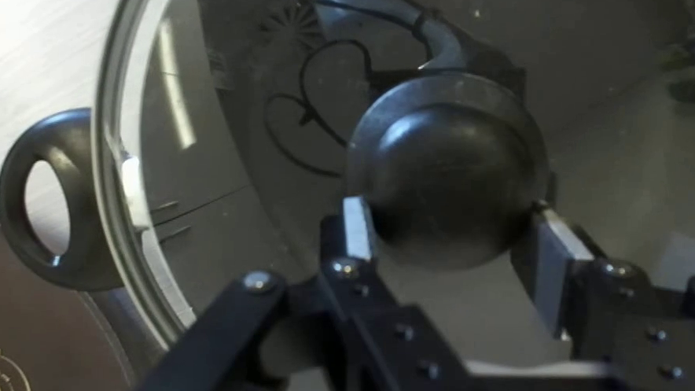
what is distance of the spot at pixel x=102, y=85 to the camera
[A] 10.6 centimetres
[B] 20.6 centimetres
B
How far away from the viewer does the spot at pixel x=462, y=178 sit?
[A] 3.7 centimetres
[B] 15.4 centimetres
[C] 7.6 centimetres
B
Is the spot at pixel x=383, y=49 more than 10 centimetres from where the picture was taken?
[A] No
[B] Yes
B
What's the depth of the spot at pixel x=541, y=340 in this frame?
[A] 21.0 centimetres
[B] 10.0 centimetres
A
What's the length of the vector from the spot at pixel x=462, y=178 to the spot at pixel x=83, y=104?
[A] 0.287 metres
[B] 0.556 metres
A
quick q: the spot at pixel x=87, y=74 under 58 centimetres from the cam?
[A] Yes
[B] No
A
